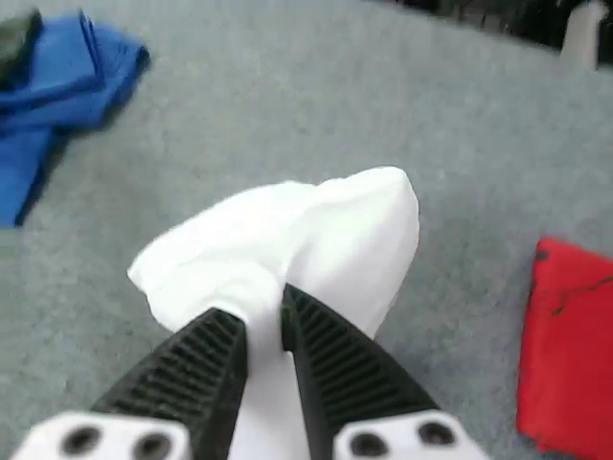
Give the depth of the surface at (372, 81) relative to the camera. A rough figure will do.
391 mm
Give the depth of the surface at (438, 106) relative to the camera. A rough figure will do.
383 mm
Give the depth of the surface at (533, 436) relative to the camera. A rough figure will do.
299 mm
